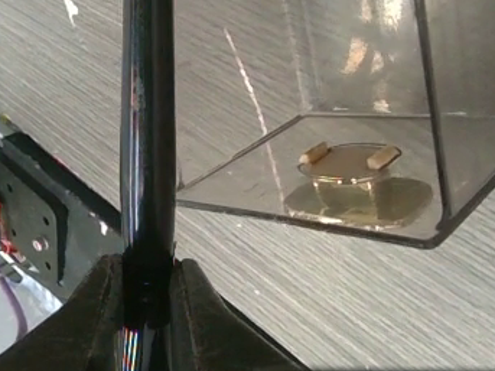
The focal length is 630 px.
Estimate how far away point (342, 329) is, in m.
0.248
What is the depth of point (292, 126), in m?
0.207
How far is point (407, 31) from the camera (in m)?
0.178
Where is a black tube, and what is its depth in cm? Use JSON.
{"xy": [146, 137], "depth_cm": 13.0}
